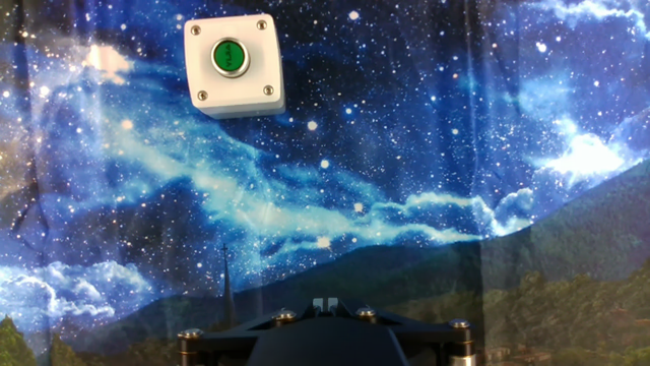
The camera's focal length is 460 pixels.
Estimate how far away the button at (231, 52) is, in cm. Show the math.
True size ≈ 2.8 cm
Edges: (231, 39), (231, 76)
Size in pixels = 76 − 39 = 37 px
Depth = focal length × true size ÷ size in pixels = 460 × 2.8 ÷ 37 = 34.8 cm
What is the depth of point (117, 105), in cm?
43.3
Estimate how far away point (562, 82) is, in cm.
44.5
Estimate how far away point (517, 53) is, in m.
0.444
